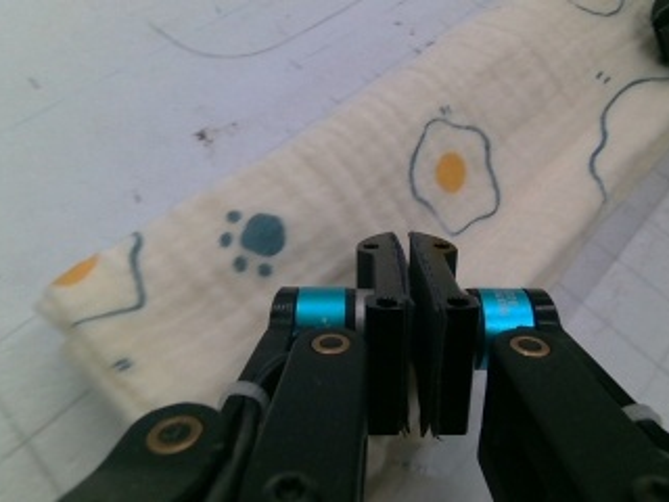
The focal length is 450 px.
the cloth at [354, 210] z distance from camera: 101 mm.
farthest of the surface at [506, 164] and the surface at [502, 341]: The surface at [506, 164].
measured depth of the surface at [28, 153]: 134 mm.
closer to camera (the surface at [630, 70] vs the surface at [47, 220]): The surface at [47, 220].
